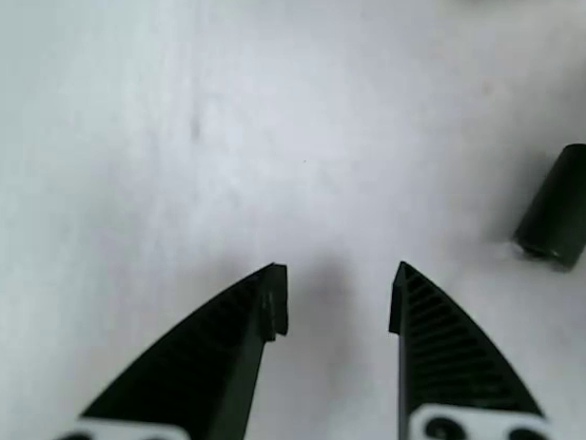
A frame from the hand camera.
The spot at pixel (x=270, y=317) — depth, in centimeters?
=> Around 12.0 centimeters.
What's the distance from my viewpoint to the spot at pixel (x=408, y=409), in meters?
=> Around 0.082 meters.
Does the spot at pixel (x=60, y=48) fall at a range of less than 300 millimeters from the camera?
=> Yes.
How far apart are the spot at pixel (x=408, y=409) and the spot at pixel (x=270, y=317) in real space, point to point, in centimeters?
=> Around 4.7 centimeters.
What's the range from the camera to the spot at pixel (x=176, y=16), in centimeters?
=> Around 20.7 centimeters.
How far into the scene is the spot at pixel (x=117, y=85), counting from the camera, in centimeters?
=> Around 20.5 centimeters.
